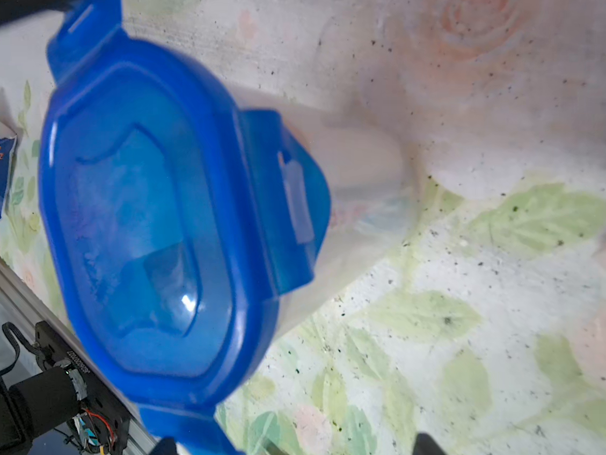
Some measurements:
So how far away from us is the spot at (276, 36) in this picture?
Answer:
225 mm
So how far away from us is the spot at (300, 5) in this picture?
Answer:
214 mm
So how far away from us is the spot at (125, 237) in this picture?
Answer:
89 mm
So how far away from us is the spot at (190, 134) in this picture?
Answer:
71 mm
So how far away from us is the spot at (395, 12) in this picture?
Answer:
188 mm
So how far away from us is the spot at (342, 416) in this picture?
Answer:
240 mm
